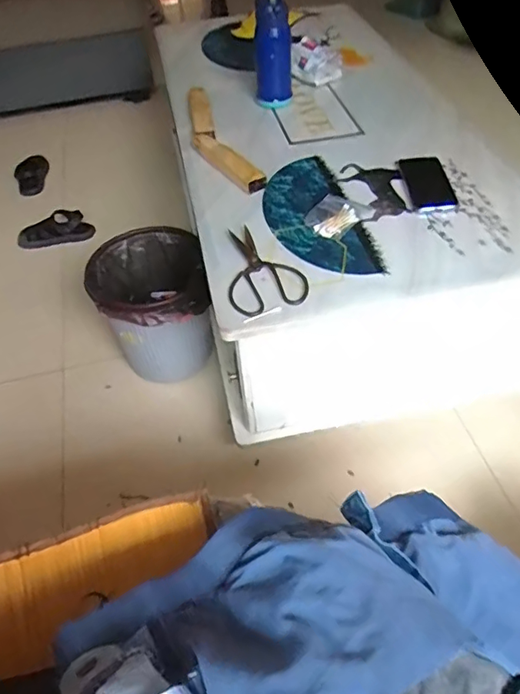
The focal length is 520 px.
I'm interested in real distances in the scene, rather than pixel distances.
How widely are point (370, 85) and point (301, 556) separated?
3.930 ft

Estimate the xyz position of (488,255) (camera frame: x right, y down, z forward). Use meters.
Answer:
(0.354, -0.143, 0.802)

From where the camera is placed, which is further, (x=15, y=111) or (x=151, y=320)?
(x=15, y=111)

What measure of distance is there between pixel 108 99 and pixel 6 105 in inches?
15.93

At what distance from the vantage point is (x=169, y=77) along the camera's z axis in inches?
48.94

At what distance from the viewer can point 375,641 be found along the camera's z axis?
0.31 meters

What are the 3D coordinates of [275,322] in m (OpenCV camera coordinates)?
(0.021, -0.035, 0.739)

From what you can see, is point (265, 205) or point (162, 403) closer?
point (265, 205)

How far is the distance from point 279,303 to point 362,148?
1.564ft

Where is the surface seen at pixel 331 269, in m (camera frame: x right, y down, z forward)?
(0.113, -0.121, 0.812)

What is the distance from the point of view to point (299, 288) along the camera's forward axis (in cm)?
77.0

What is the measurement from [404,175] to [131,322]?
0.58 meters

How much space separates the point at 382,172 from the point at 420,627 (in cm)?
83.2

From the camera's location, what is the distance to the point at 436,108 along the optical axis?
1.15 metres

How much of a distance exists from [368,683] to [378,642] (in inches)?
1.19

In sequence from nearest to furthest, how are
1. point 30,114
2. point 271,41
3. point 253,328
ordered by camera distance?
point 253,328 → point 271,41 → point 30,114

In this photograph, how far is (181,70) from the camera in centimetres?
121.8

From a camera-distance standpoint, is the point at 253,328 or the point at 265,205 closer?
the point at 253,328

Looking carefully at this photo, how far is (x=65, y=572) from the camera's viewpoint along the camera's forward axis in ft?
1.67

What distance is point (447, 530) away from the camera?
52.5cm

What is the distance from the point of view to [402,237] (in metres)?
0.84

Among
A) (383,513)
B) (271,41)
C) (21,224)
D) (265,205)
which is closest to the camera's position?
(383,513)

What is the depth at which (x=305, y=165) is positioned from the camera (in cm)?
101.3
